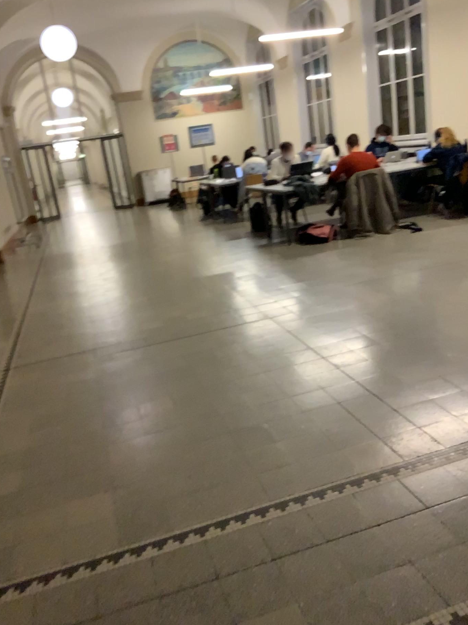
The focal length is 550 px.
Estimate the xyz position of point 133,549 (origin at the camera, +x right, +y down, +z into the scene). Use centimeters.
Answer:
(-37, 86, 200)

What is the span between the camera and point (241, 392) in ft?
10.4

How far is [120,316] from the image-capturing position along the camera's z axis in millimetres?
4988

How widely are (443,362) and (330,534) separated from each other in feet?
5.10

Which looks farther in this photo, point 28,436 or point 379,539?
point 28,436

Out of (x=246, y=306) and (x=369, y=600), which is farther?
(x=246, y=306)

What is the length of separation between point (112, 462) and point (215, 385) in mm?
892

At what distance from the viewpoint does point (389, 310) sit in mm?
4127

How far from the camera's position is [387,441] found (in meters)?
2.46

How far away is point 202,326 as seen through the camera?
442 centimetres

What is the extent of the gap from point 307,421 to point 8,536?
56.2 inches

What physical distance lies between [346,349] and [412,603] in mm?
2025

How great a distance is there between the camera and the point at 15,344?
4.62 m

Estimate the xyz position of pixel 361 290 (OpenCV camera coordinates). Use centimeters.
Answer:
(109, -19, 472)

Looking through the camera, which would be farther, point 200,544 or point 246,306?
point 246,306

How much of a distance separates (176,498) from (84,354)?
2138 mm

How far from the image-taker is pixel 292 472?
234 cm

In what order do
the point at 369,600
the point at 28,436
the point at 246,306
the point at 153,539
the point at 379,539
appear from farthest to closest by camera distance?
the point at 246,306 > the point at 28,436 > the point at 153,539 > the point at 379,539 > the point at 369,600

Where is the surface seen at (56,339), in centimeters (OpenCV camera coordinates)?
(-149, 22, 460)

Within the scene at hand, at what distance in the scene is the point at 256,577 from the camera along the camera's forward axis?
1.80 m

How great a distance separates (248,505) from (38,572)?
797 millimetres

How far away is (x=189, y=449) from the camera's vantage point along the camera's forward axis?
264cm

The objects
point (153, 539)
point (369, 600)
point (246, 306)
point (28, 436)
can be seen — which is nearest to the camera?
point (369, 600)
